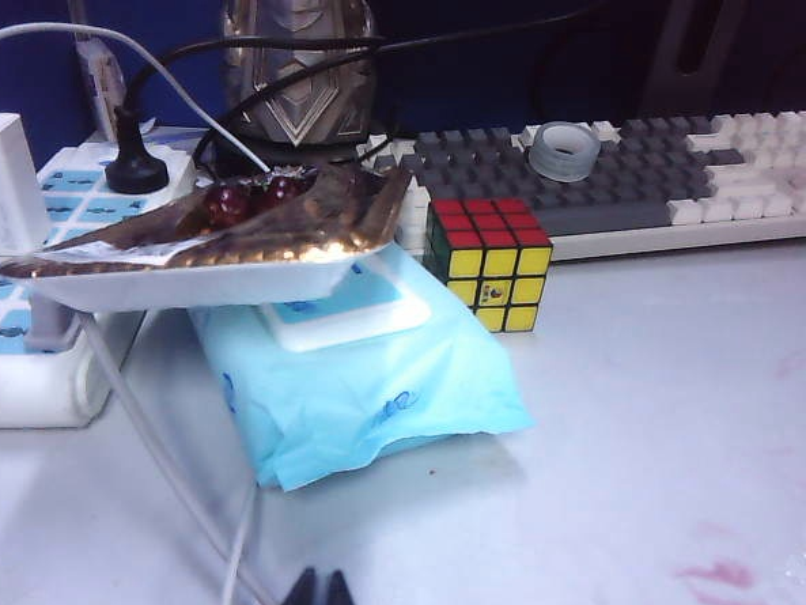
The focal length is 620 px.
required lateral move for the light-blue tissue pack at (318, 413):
left
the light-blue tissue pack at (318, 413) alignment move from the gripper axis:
left: 0.02 m; down: 0.07 m
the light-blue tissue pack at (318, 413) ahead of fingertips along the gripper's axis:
0.13 m
